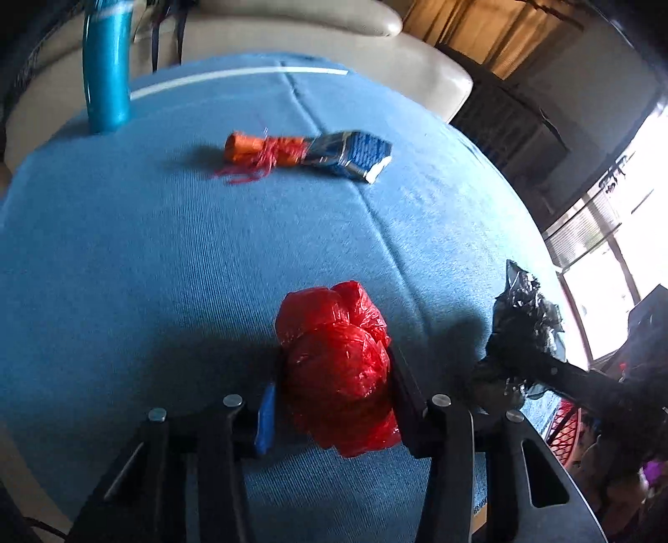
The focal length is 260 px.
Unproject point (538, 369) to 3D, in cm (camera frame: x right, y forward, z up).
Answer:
(14.1, 12.8, -5.7)

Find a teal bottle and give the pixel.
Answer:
[106, 70]

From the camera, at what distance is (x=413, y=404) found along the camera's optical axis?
0.076 m

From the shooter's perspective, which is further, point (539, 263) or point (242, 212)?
point (539, 263)

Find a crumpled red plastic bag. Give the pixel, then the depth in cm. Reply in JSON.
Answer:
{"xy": [338, 368], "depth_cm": 9.3}

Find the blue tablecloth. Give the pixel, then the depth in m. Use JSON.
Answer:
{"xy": [167, 259], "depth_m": 0.129}

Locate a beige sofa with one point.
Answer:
(334,37)

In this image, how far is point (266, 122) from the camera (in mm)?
229

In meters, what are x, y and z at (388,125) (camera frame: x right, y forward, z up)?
(0.081, 0.320, 0.240)

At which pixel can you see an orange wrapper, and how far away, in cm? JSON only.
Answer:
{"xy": [259, 148], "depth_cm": 17.9}

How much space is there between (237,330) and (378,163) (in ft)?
0.618

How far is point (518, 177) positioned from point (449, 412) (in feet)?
6.932

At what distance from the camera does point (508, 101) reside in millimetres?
1131

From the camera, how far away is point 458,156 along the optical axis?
0.362 metres

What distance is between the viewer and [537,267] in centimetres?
28.3

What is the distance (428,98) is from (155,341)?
33.78 inches

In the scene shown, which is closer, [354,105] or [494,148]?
[354,105]

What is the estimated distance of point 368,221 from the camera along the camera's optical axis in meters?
0.197

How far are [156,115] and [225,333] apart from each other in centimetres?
27.3

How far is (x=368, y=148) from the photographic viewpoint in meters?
0.216

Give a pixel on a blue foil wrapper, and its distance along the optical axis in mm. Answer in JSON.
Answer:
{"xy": [355, 154], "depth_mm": 207}

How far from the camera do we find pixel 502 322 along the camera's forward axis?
0.154m
